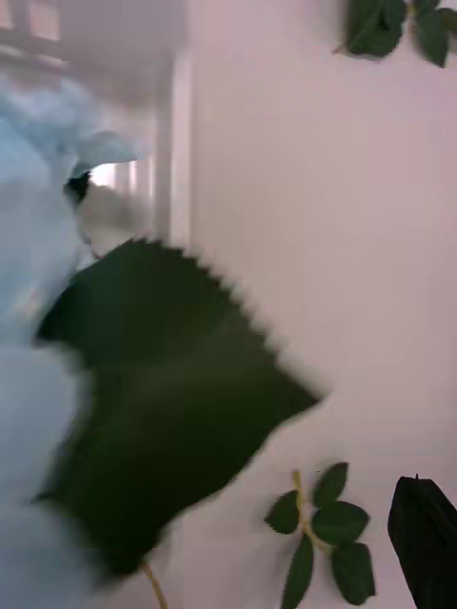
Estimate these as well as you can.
| camera range to the surface at [260, 314] (centimeters) | 29.5 |
| distance camera to the surface at [30, 49] (centimeters) | 22.7 |
| the surface at [417, 345] depth (from camera) (centimeters) | 35.2 |
